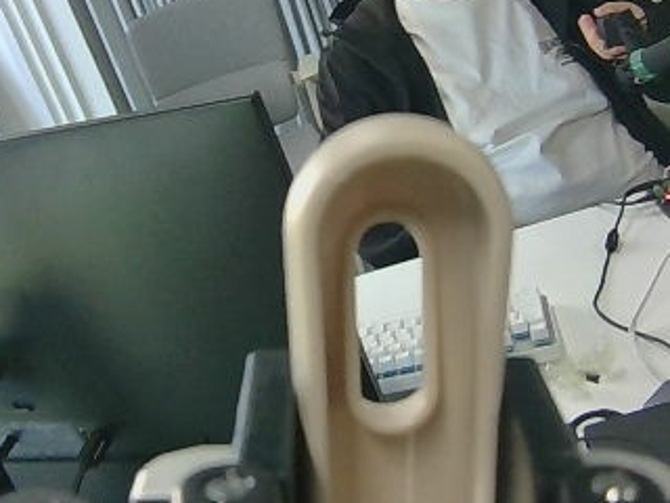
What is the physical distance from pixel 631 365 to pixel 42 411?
0.52 metres

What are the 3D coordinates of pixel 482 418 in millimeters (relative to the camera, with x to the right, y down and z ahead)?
(21, 24, 141)

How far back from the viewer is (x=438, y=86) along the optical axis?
1.53m

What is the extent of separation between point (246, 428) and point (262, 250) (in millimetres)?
465

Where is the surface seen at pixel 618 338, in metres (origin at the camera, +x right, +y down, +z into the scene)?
(0.276, 0.084, 0.955)

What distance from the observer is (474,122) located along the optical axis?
1.53 metres

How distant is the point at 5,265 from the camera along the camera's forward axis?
2.192 feet

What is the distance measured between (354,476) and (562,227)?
1.09 m

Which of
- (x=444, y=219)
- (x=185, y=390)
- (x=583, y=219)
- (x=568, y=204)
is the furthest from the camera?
(x=568, y=204)

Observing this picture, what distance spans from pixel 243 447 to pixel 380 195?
39mm

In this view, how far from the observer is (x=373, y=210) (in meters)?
0.14

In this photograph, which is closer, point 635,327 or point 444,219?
point 444,219

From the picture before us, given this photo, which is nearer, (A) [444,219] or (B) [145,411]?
(A) [444,219]

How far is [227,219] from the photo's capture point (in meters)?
0.58

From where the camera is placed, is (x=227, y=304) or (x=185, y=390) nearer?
(x=227, y=304)

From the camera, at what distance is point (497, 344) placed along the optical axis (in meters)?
0.14

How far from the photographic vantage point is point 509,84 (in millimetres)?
1498

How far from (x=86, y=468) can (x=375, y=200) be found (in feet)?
2.26

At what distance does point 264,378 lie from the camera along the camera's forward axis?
14.2 cm

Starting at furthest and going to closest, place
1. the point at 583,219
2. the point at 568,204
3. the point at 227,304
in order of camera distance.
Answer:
the point at 568,204
the point at 583,219
the point at 227,304

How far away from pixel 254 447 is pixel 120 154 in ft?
1.57

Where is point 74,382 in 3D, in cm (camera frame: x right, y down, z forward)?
(-19.4, 9.7, 72.5)

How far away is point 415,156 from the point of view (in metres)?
0.13
